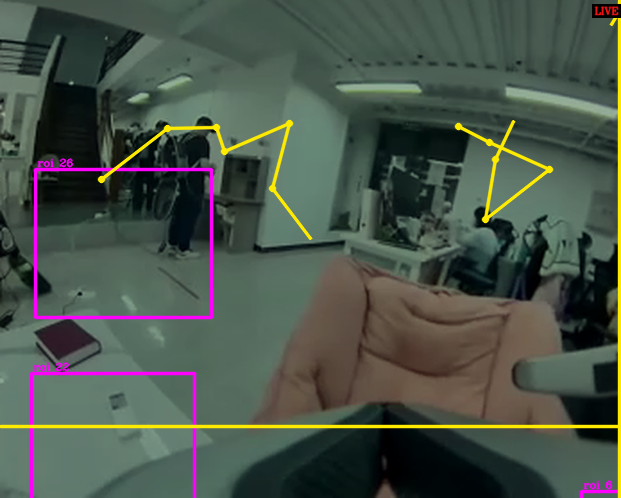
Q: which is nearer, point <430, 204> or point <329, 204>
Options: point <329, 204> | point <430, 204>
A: point <430, 204>
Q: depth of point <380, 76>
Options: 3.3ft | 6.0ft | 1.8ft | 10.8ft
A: 10.8ft
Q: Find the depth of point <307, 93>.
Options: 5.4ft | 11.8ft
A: 11.8ft
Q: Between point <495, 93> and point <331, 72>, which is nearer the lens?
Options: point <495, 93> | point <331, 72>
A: point <495, 93>
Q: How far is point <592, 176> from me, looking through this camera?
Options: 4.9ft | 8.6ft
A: 8.6ft
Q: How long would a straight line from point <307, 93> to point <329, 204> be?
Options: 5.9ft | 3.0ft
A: 5.9ft
